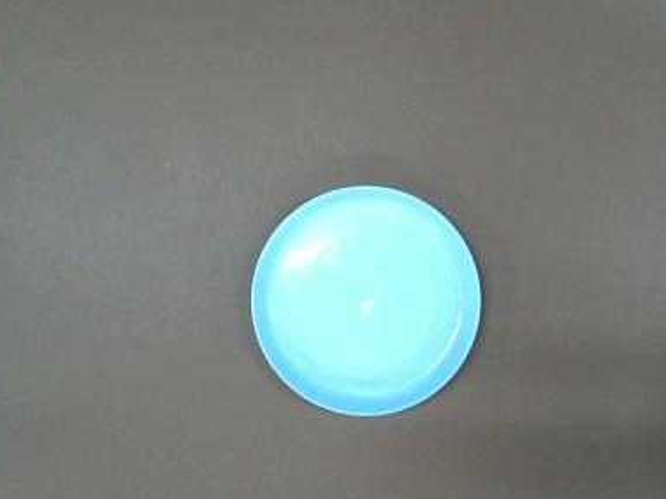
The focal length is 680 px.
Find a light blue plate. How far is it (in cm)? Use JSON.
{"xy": [364, 299], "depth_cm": 56.4}
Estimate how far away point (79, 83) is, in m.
0.559
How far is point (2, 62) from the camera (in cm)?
55.7
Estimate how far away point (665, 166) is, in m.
0.568
